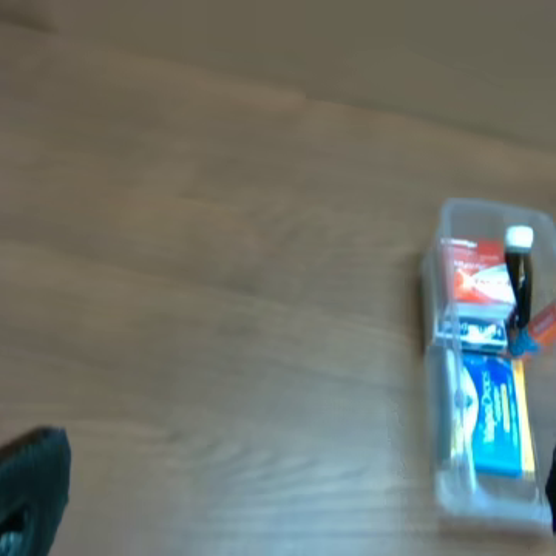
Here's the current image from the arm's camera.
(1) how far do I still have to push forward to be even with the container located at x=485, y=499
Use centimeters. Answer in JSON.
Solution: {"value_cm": 21.6}
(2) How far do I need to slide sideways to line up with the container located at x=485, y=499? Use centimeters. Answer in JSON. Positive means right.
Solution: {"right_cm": 14.5}
